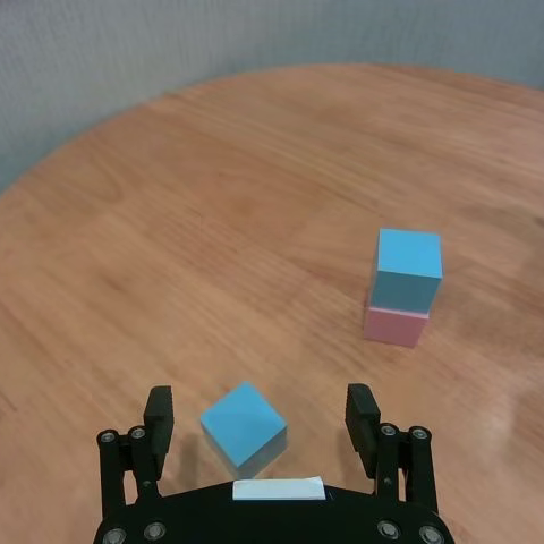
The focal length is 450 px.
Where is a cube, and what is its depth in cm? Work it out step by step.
Location: (244, 424)
Edge pixels: (221, 399), (271, 462)
Size in pixels = sqrt((271 - 221)**2 + (462 - 399)**2) = 80 px
Real size ~ 3.9 cm
Depth = focal length * real size / size in pixels = 450 * 3.9 / 80 = 21.9 cm
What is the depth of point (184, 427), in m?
0.236
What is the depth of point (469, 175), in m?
0.344
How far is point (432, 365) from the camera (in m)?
0.246
